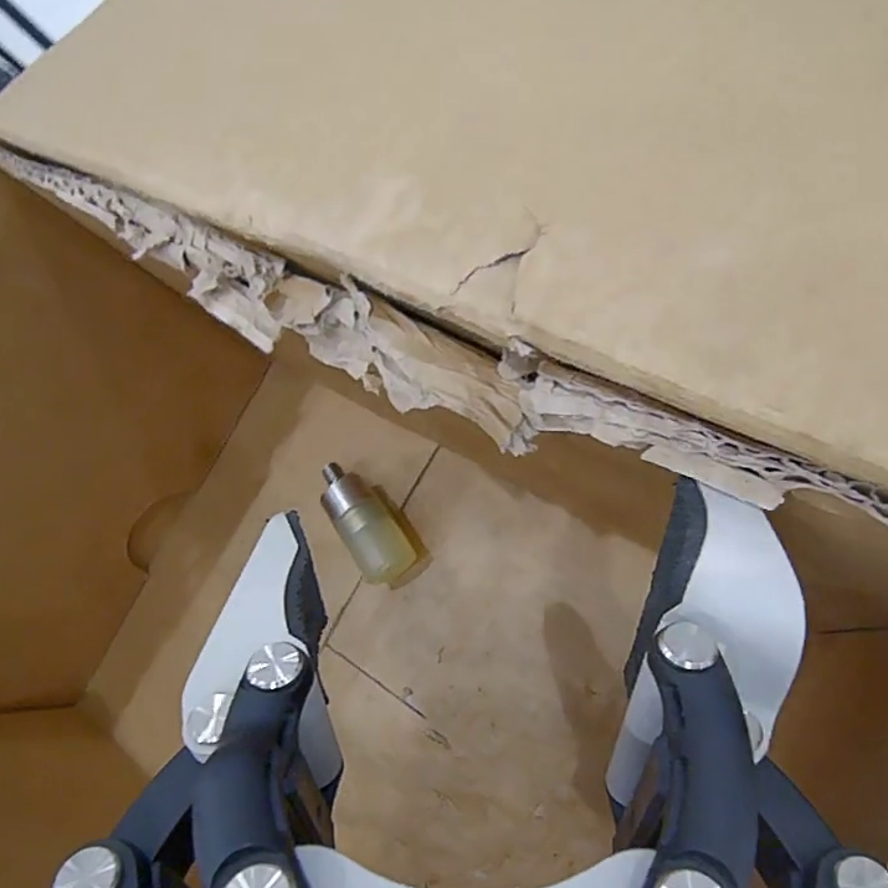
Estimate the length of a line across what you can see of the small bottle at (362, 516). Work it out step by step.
Physical span ≈ 6.3 cm
Edges: (331, 463), (399, 578)
Span in the image = √((399 − 331)² + (578 − 463)²) = 134 px
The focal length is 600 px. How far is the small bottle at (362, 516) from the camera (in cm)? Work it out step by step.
Depth = focal length × physical span ÷ span in the image = 600 × 6.3 ÷ 134 = 28.2 cm
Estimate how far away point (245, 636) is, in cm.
9.6
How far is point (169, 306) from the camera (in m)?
0.267
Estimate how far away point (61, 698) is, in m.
0.314
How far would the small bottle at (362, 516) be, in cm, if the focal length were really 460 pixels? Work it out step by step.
Depth = focal length × physical span ÷ span in the image = 460 × 6.3 ÷ 134 = 21.6 cm
